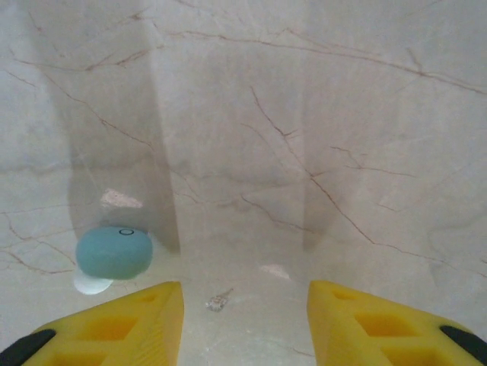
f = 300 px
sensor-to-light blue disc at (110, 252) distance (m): 0.09
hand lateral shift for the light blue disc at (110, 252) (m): 0.04 left
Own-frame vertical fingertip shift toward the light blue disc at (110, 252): up
